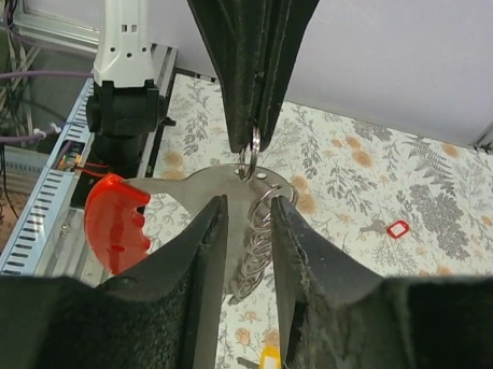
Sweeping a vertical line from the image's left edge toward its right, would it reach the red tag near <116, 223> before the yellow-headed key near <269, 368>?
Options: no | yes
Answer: yes
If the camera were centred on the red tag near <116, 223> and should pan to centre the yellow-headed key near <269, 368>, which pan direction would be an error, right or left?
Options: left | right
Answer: left
